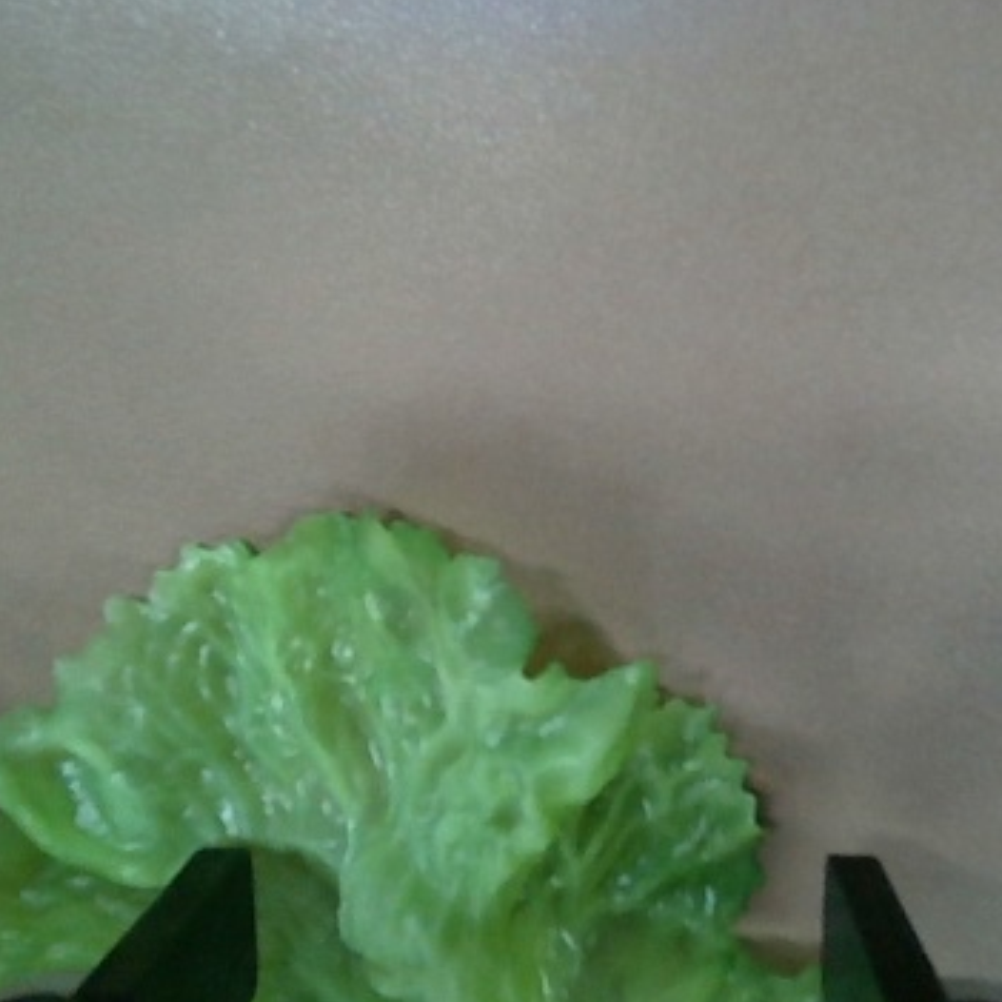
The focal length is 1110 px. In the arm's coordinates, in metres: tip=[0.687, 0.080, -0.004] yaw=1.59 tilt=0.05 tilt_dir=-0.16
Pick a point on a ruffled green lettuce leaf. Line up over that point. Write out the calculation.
Ruffled green lettuce leaf: at (418, 800)
Spot straight below the gripper: (548, 892)
Error right in the picture ~ -0.015 m
Error up in the picture ~ 0.024 m
Picture right, in the arm's axes = (cos(yaw), sin(yaw)) = (cos(1.59), sin(1.59)) = (-0.019, 1.000)
Picture up, in the arm's axes = (-sin(yaw), cos(yaw)) = (-1.000, -0.019)
Move = error right * picture right + error up * picture up = -0.015 * (-0.019, 1.000) + 0.024 * (-1.000, -0.019) = (-0.024, -0.015) m
Target = tip + move = (0.687, 0.080) + (-0.024, -0.015) = (0.663, 0.065) m
Length of the move = sqrt((-0.024)**2 + (-0.015)**2) = 0.028 m
Already lined up (within 0.02 m)? 0.028 >= 0.02, so no
